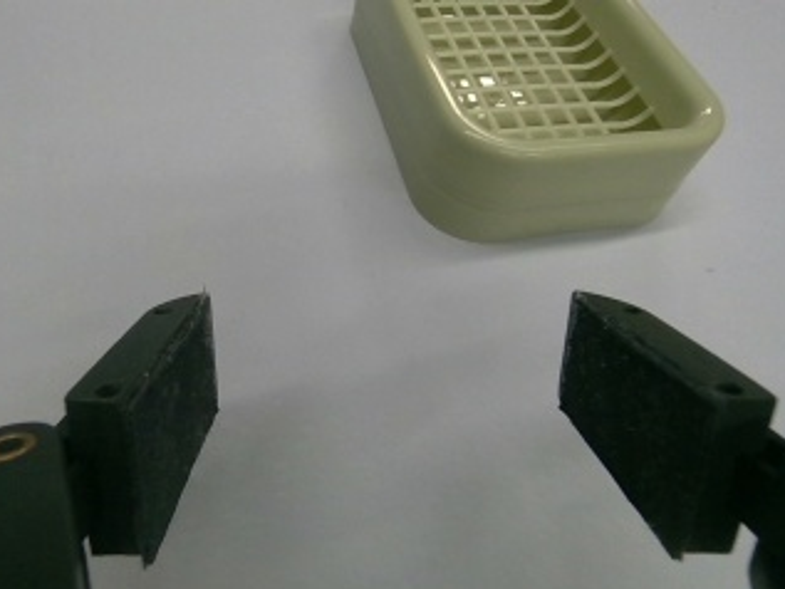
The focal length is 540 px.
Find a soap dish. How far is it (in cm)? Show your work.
Pixel: (550, 110)
Opposite edges: (385, 121), (721, 121)
Apparent span = 721 - 385 = 336 px
Real span: about 9.2 cm
Depth = focal length * real span / apparent span = 540 * 9.2 / 336 = 14.8 cm
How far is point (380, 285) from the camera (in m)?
0.142
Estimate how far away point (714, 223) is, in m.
0.164
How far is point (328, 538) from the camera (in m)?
0.109
